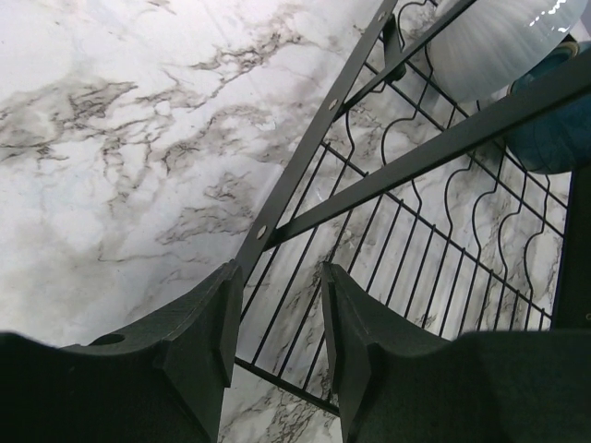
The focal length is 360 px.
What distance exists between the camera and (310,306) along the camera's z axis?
0.811 ft

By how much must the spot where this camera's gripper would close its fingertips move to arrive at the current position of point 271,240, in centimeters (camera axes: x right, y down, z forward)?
(-0.7, -1.2, 2.8)

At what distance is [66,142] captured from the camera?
202mm

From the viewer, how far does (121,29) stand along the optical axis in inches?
9.04

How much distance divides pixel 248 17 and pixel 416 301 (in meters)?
0.259

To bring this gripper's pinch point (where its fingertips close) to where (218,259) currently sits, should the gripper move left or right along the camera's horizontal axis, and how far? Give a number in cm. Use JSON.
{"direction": "left", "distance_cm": 4.3}

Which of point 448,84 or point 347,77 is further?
point 448,84

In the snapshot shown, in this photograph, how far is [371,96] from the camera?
31.5cm

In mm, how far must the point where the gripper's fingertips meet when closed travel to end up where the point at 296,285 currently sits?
100

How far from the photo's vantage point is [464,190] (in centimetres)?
34.5

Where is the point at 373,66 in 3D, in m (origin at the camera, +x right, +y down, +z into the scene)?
(0.066, -0.140, 0.317)

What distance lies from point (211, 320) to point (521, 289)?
35.6 cm

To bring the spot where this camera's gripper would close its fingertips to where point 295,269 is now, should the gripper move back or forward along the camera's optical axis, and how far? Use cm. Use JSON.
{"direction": "forward", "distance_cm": 9.8}

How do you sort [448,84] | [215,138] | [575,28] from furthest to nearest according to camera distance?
[575,28] > [448,84] > [215,138]

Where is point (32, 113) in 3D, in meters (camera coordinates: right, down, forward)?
(-0.147, -0.062, 0.198)

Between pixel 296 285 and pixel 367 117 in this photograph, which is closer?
pixel 296 285

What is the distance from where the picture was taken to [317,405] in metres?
0.233

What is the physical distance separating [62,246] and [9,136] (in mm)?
65

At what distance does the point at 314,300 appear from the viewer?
250 mm

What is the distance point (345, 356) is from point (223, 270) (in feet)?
0.210

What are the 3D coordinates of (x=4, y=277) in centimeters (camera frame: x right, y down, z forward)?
(-14.6, 2.5, 17.7)

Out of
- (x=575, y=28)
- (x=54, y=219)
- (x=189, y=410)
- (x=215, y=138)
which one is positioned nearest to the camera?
(x=189, y=410)

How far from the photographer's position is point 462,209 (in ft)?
1.111

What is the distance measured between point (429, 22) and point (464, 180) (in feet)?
0.566

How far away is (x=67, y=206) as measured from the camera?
7.71 inches

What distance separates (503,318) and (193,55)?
343 millimetres
